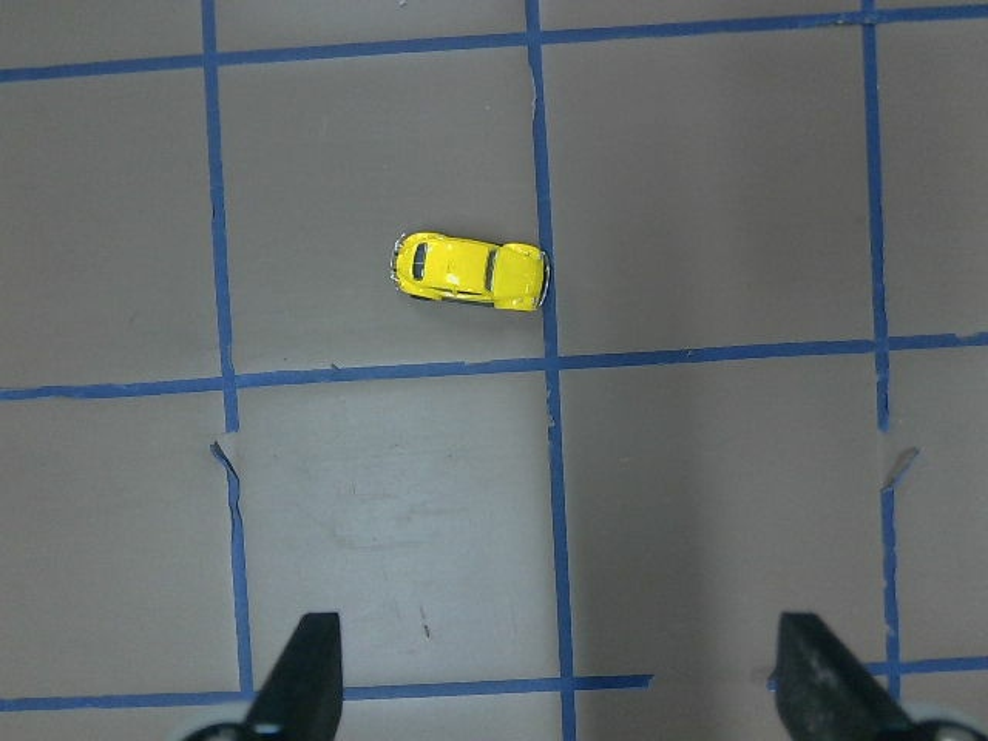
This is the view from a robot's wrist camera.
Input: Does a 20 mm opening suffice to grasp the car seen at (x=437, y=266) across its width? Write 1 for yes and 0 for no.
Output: 0
